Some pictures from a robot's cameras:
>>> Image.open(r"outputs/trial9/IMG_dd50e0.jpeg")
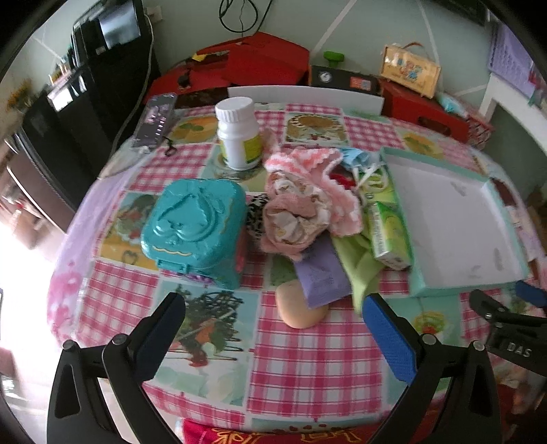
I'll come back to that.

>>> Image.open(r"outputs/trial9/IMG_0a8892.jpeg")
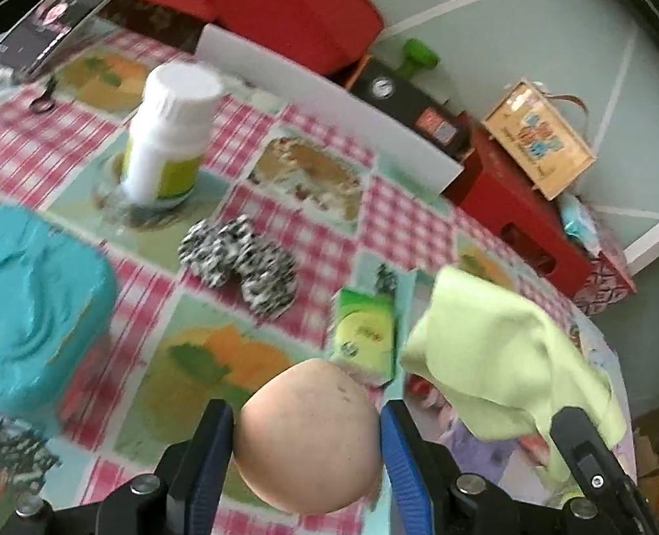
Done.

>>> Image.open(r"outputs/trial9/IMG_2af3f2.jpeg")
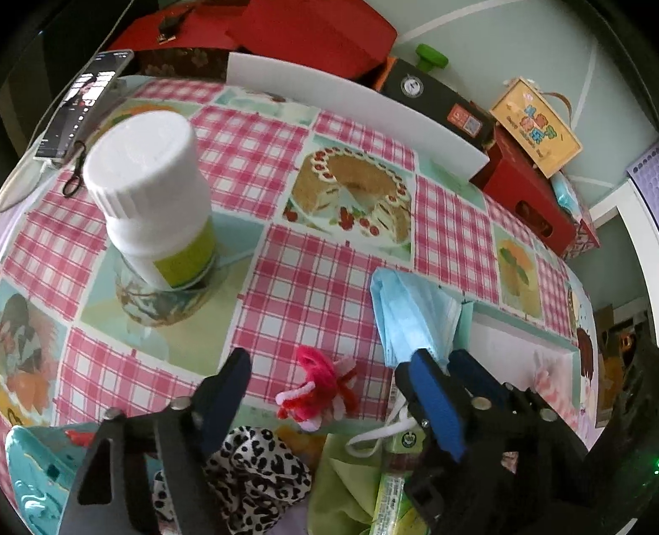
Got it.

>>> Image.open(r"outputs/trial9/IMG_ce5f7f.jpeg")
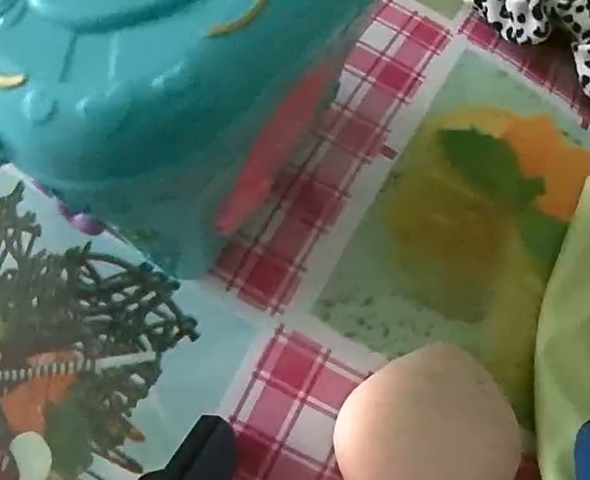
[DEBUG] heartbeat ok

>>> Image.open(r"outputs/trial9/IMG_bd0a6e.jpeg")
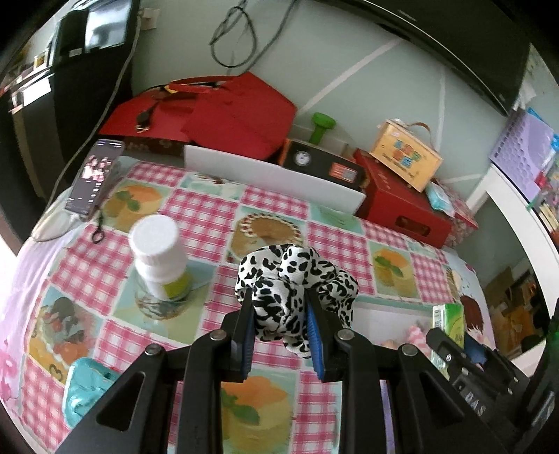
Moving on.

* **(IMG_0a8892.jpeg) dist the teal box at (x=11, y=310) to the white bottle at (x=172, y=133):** 156 mm
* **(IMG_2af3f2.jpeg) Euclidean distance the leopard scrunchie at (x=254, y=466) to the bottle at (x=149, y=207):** 124 mm
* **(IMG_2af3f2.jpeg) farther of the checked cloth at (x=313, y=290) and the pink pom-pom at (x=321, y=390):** the checked cloth
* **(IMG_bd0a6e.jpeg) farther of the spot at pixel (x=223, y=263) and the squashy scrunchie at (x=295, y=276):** the spot at pixel (x=223, y=263)
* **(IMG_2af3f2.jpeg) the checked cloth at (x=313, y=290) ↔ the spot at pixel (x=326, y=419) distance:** 87 mm
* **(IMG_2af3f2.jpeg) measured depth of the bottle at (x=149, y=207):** 77 mm
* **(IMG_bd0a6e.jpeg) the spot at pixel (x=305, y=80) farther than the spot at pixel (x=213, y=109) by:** 160 mm
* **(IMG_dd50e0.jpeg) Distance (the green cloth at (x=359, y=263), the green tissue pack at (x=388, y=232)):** 45 mm
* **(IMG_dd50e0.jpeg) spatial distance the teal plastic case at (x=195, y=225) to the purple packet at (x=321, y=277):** 116 mm
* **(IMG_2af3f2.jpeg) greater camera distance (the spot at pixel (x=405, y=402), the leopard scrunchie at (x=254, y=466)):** the spot at pixel (x=405, y=402)
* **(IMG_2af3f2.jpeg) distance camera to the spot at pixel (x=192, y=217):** 104 mm
